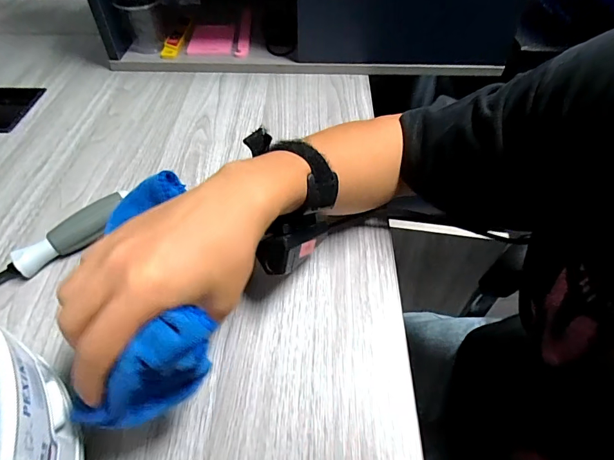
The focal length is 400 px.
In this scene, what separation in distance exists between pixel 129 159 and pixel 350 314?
0.322 meters

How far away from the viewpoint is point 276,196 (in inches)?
10.22

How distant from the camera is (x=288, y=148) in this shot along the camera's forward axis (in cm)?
30.0

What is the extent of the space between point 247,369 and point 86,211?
217 millimetres

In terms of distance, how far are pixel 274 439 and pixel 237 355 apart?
2.63 inches

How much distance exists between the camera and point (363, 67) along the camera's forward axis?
0.583 metres

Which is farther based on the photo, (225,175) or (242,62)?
(242,62)

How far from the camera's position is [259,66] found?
0.596 m

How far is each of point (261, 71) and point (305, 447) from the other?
50.7 centimetres

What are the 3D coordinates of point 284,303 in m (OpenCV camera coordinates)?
(-0.020, 0.064, 0.355)

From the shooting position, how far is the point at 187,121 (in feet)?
1.711

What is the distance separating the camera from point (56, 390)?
247 millimetres

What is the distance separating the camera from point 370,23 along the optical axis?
0.594 m

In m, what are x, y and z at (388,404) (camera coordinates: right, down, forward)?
(0.061, 0.128, 0.305)

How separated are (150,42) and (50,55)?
0.576 ft

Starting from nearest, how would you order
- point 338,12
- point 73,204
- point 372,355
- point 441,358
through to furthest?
point 372,355 < point 73,204 < point 441,358 < point 338,12

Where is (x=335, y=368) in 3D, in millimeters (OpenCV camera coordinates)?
(23, 107, 320)

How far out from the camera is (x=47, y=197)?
1.424ft

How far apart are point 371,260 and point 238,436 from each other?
185 mm

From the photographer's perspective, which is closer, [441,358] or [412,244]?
[441,358]

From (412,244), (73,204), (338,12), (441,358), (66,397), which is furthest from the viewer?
(412,244)

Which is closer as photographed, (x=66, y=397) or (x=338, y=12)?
(x=66, y=397)

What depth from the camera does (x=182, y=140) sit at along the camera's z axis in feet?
1.625
